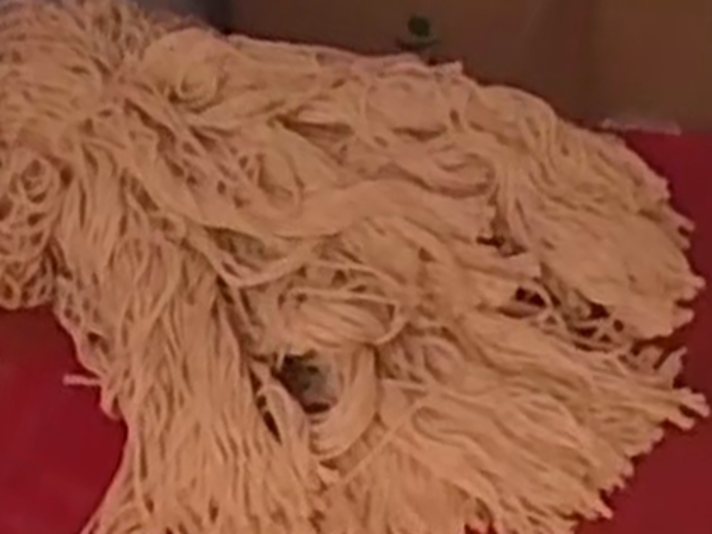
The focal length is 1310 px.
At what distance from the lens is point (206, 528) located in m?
0.437

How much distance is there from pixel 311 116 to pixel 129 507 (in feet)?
0.565

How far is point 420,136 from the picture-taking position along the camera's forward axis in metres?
0.530

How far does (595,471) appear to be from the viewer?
443 millimetres

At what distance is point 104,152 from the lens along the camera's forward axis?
51.0 cm

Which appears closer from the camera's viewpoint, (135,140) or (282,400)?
(282,400)

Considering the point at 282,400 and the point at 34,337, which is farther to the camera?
the point at 34,337

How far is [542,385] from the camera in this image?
1.532ft

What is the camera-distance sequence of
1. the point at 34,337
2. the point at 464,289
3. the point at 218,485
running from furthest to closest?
the point at 34,337, the point at 464,289, the point at 218,485

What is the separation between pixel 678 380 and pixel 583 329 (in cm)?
4.7

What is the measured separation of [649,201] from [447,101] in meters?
0.094

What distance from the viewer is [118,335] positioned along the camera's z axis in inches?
18.96

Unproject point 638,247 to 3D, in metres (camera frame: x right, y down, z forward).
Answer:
(0.114, -0.008, 0.528)

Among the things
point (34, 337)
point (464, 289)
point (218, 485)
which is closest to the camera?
point (218, 485)

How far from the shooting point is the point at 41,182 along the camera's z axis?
523mm

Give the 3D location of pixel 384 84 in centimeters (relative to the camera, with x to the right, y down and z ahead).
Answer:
(1.2, -7.5, 53.4)

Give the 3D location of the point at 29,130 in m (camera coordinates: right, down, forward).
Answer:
(-0.134, -0.056, 0.540)

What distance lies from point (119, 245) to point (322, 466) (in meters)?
0.114

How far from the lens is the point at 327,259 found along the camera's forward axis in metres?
0.478

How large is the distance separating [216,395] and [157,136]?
4.70 inches

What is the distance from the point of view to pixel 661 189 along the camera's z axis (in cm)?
54.0

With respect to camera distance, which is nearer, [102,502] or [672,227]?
[102,502]

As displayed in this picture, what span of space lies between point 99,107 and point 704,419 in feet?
0.874
